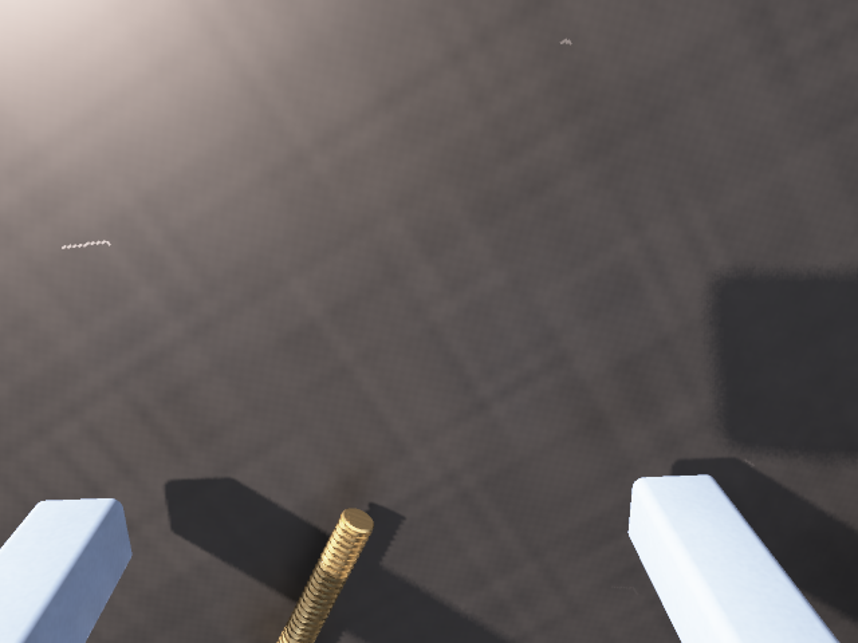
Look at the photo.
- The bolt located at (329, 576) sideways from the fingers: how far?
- 0.9 centimeters left
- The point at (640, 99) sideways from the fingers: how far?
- 3.9 centimeters right
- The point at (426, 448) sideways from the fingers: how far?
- 0.7 centimeters right
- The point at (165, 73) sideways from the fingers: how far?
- 2.9 centimeters left
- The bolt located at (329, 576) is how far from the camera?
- 11.8 centimeters
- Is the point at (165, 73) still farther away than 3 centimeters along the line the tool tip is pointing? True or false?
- False
